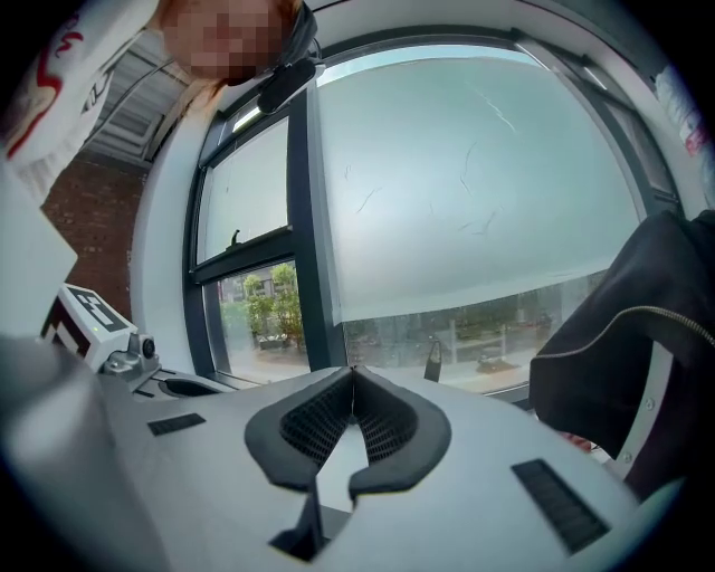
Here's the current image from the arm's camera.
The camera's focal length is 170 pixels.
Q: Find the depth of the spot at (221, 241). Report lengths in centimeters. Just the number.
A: 73.8
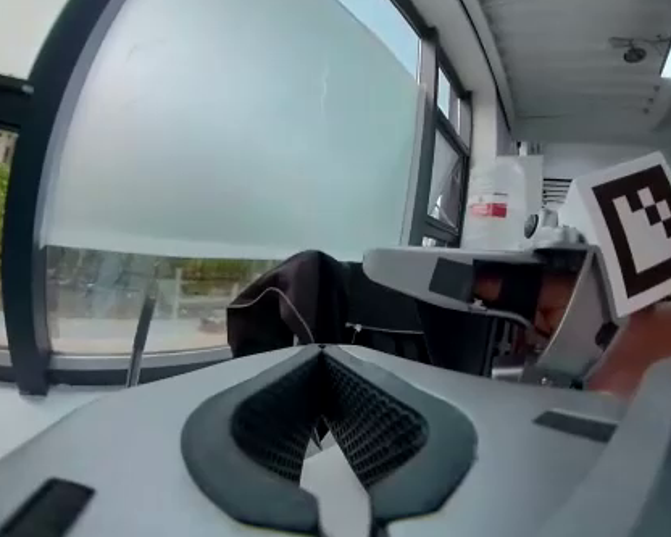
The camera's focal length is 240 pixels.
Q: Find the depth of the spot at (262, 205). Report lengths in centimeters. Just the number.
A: 80.3
